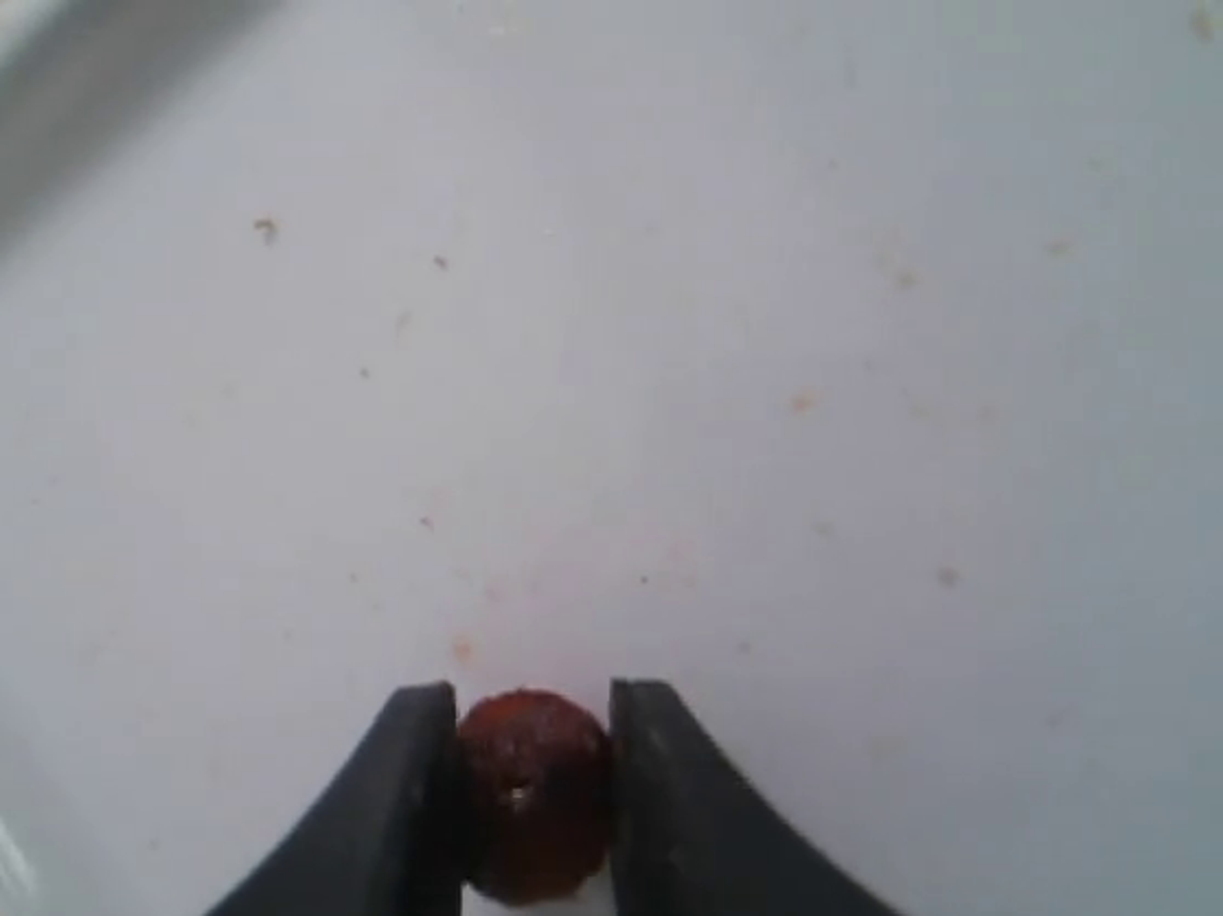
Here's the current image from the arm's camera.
What is the real-world size of the single reddish-brown date at its longest? Answer in inches. Use a full sentence.
=> The longest visible dimension of the single reddish-brown date is 0.8 inches.
Hey, how wide's the single reddish-brown date? Answer in inches. Use a full sentence.
=> The width across the single reddish-brown date works out to 0.5 inches.
What's the camera's distance to the single reddish-brown date? Answer in inches. Use a full sentence.
=> The camera sees the single reddish-brown date at a depth of 4.0 inches.
